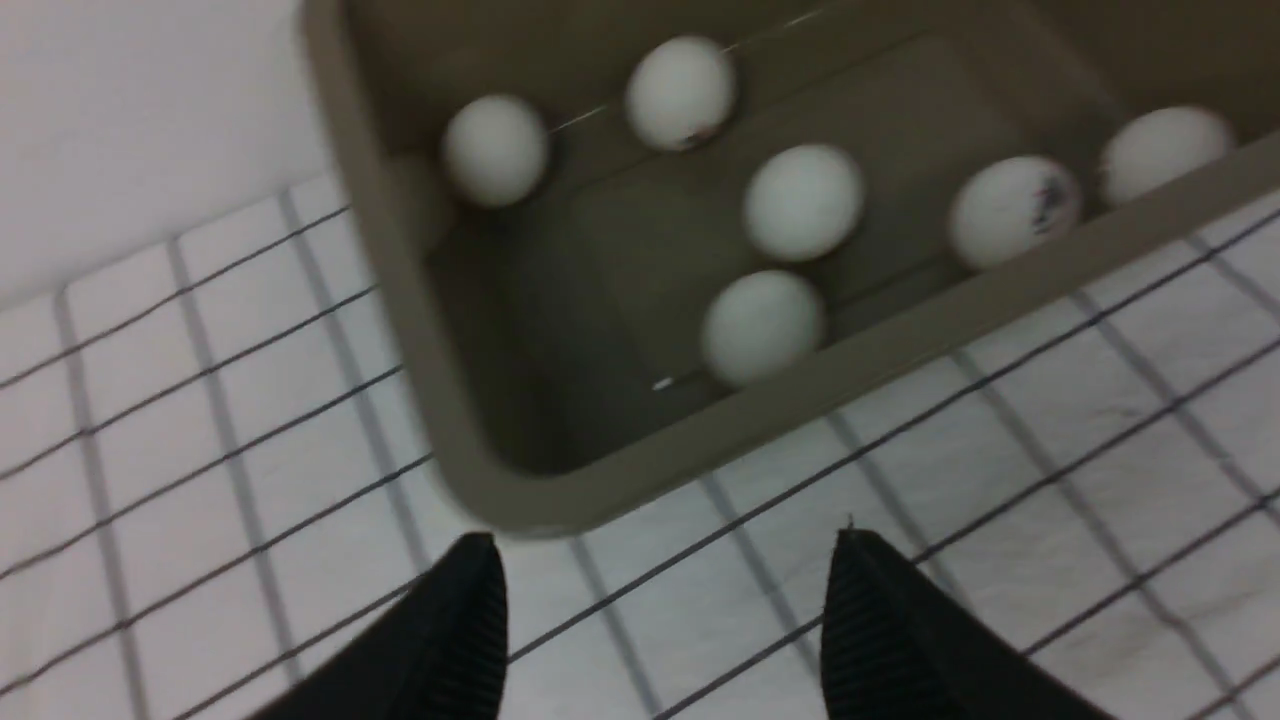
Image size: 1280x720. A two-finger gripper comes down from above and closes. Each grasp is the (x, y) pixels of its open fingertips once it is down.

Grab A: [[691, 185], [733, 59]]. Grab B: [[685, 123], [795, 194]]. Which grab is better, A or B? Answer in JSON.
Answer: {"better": "A", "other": "finger_hits_object"}

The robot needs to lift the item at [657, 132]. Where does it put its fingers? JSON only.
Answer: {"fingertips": [[617, 172], [759, 73]]}

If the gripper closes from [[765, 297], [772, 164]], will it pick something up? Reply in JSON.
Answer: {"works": true}

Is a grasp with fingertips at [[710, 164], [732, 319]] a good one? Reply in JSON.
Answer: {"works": false, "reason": "misses"}

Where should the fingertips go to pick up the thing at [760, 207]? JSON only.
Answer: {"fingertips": [[716, 222], [884, 234]]}

